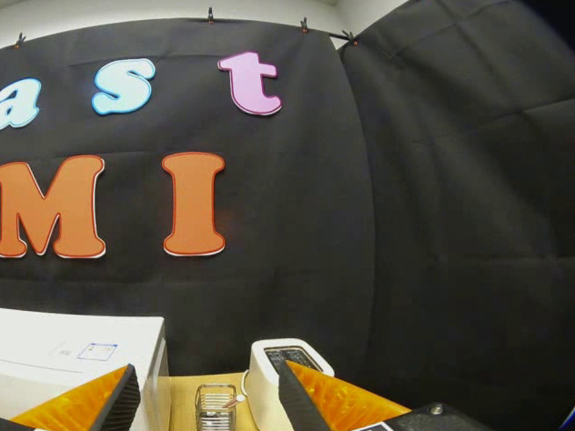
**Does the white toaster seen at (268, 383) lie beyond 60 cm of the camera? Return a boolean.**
False

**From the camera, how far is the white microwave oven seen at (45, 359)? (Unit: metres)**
Maybe 0.217 m.

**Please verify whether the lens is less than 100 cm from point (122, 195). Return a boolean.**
True

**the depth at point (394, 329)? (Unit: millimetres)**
769 mm from the camera.

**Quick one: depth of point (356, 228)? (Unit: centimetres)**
Its depth is about 84.6 cm.

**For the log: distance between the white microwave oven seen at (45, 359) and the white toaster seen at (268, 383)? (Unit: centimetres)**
They're about 33.3 cm apart.

